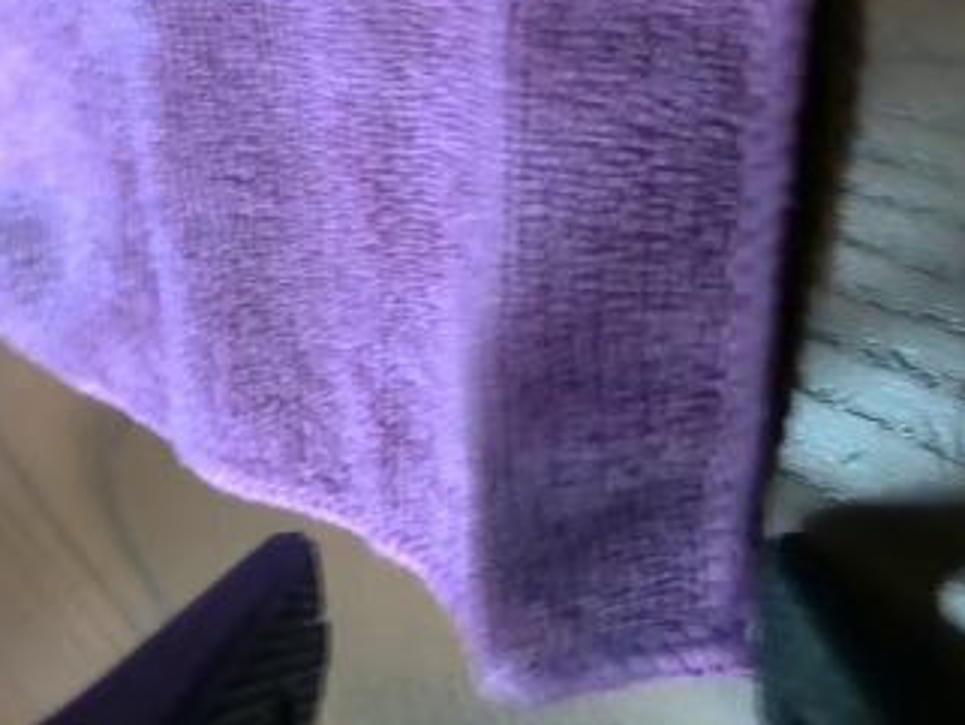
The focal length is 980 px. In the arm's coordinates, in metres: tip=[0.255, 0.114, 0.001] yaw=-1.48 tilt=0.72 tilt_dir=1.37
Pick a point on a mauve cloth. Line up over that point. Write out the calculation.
Mauve cloth: at (281, 46)
Where the gripper would land: (593, 569)
Error right in the picture ≈ -0.058 m
Error up in the picture ≈ 0.053 m
Picture right, in the arm's axes = (cos(yaw), sin(yaw)) = (cos(-1.48), sin(-1.48)) = (0.091, -0.996)
Picture up, in the arm's axes = (-sin(yaw), cos(yaw)) = (0.996, 0.091)
Move = error right × picture right + error up × picture up = -0.058 × (0.091, -0.996) + 0.053 × (0.996, 0.091) = (0.048, 0.063) m
Target = tip + move = (0.255, 0.114) + (0.048, 0.063) = (0.303, 0.177) m
Distance to move = √(0.048² + 0.063²) = 0.079 m
Already lined up (within 0.02 m)? 0.079 ≥ 0.02, so no
